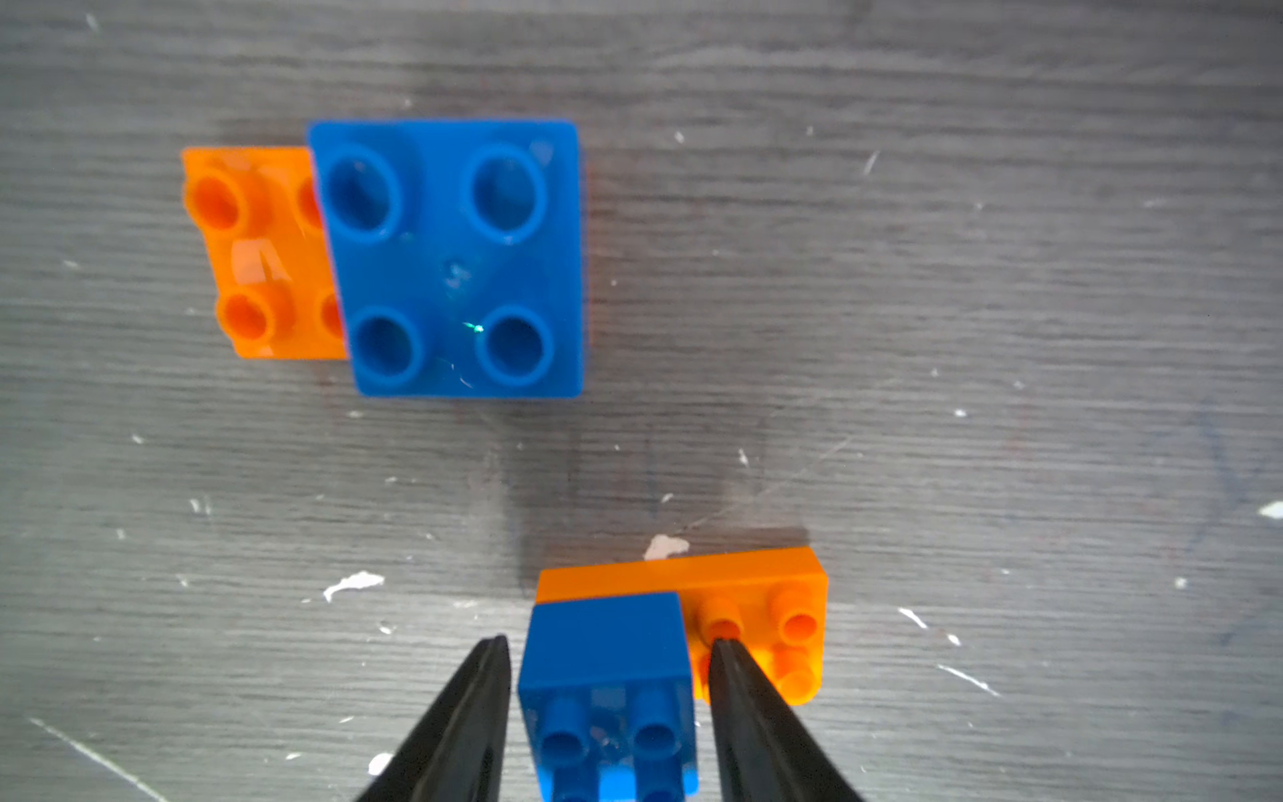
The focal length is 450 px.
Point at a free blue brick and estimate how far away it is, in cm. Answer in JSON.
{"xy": [603, 686], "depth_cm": 8.2}
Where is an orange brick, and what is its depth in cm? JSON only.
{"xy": [247, 193], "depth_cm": 6.6}
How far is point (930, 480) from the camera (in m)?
0.10
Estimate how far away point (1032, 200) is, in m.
0.08
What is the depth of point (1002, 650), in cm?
11.1
